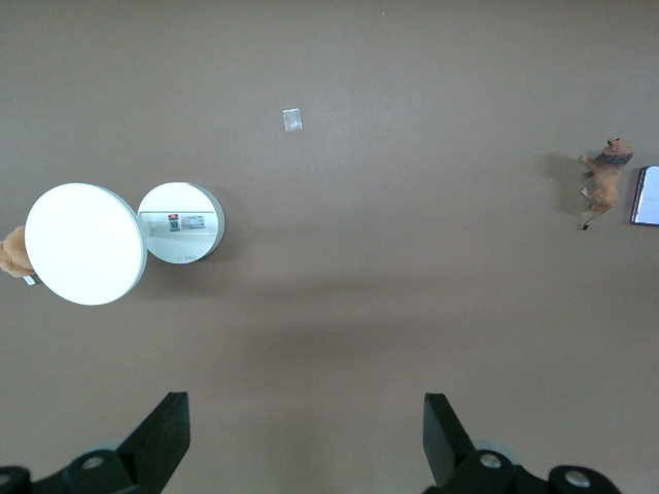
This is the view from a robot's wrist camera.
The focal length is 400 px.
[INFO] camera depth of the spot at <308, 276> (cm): 61.9
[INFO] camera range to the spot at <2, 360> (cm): 64.1
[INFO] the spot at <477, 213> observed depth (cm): 60.4
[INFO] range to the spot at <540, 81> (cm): 57.4
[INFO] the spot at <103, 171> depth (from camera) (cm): 59.4
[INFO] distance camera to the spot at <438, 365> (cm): 64.1
